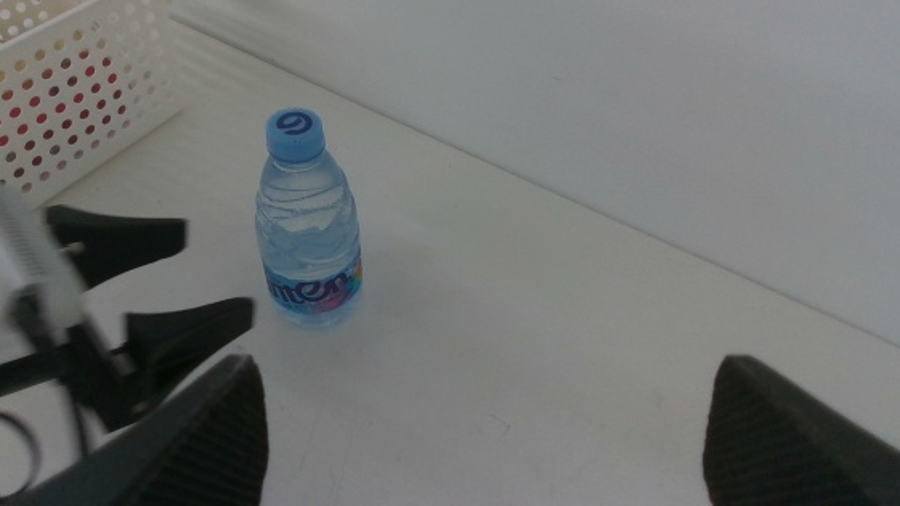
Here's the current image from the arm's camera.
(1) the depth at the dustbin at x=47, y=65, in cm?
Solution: Roughly 51.5 centimeters.
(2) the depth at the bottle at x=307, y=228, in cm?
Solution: Roughly 43.7 centimeters.
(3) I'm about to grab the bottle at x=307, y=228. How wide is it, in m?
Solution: Something like 0.061 meters.
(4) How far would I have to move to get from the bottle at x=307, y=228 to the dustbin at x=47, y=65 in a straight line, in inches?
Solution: Close to 9.5 inches.
